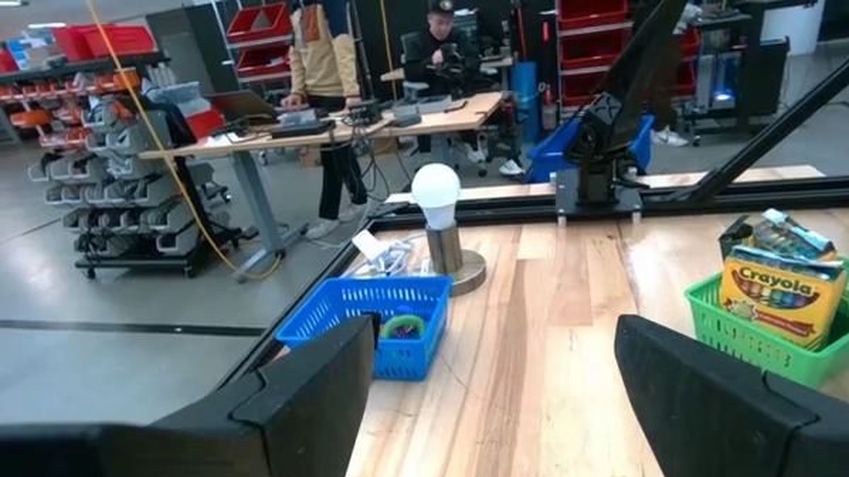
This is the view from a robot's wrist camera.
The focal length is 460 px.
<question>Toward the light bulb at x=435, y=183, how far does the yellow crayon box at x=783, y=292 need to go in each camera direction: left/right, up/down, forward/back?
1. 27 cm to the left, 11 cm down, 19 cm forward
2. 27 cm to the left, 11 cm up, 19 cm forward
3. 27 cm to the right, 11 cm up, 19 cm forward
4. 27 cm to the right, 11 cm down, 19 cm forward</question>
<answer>2</answer>
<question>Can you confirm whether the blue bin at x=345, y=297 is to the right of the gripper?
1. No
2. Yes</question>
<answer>1</answer>
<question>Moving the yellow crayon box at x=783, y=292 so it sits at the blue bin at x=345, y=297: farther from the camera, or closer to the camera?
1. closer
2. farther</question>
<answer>2</answer>
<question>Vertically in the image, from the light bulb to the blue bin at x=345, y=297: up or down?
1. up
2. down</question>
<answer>2</answer>
